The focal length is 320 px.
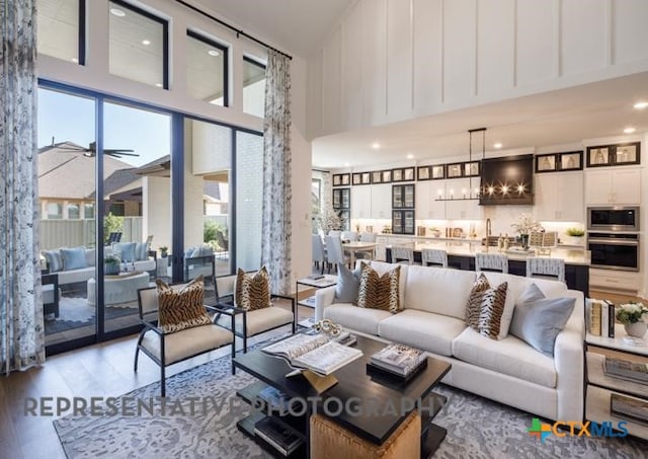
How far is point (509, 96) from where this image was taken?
4.06m

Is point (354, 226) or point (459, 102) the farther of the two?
point (354, 226)

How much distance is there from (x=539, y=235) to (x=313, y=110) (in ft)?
15.0

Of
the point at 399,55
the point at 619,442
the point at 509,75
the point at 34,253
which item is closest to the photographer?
the point at 619,442

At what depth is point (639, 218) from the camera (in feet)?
18.6

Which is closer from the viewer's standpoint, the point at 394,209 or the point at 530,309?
the point at 530,309

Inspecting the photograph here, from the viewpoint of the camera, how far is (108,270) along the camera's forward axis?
3877 mm

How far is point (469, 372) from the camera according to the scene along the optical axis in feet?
8.45

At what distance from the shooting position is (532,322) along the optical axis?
2.51 meters

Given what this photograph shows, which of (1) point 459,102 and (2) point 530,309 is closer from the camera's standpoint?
(2) point 530,309

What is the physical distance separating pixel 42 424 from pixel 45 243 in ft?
6.32

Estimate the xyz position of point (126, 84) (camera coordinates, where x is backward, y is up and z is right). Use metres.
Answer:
(-3.85, 1.74, -2.38)

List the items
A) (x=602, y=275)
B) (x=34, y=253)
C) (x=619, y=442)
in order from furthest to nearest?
(x=602, y=275), (x=34, y=253), (x=619, y=442)

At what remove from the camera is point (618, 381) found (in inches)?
85.4

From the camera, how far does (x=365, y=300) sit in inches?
140

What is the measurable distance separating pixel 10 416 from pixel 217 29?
5067mm

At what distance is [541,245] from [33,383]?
6.81 metres

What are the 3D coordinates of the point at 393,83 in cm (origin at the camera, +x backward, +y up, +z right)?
(-507, 231, 110)

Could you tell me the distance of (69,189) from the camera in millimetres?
3615

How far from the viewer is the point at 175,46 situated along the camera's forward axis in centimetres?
432

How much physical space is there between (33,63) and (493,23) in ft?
17.2

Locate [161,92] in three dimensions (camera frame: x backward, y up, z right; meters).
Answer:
(-4.19, 1.79, -2.12)

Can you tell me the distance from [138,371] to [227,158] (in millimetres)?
3320
